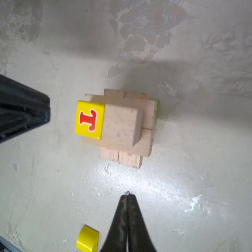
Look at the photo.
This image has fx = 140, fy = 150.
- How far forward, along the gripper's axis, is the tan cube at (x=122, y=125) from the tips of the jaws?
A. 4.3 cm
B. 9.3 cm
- A
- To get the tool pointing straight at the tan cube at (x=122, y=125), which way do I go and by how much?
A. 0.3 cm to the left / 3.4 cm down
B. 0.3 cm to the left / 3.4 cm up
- B
